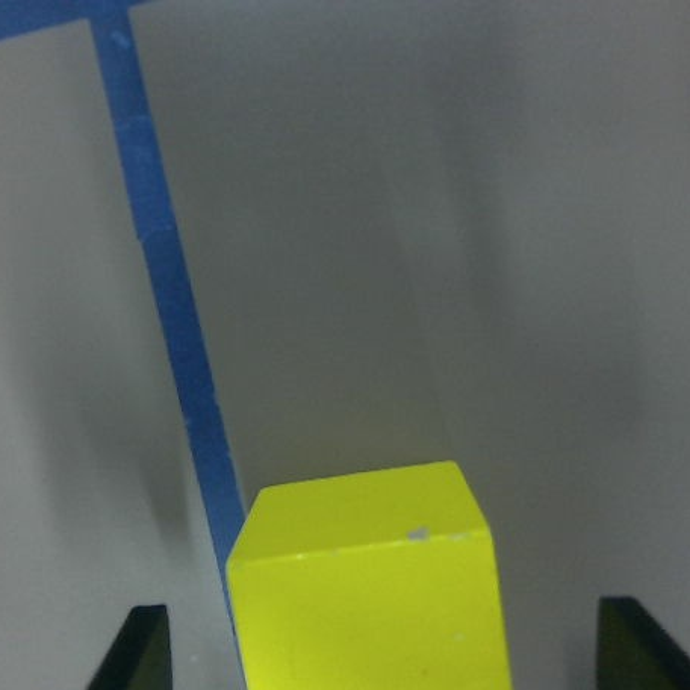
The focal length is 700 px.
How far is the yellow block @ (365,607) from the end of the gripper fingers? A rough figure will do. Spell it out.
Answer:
Three centimetres.
